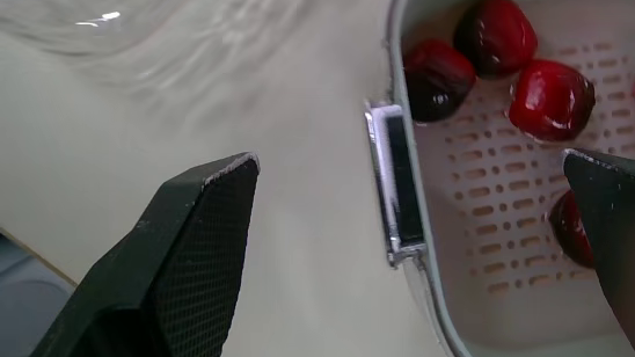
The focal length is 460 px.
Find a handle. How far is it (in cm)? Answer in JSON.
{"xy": [387, 135], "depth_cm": 13.0}
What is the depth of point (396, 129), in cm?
13.0
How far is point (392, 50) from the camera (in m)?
0.137
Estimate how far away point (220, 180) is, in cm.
7.8
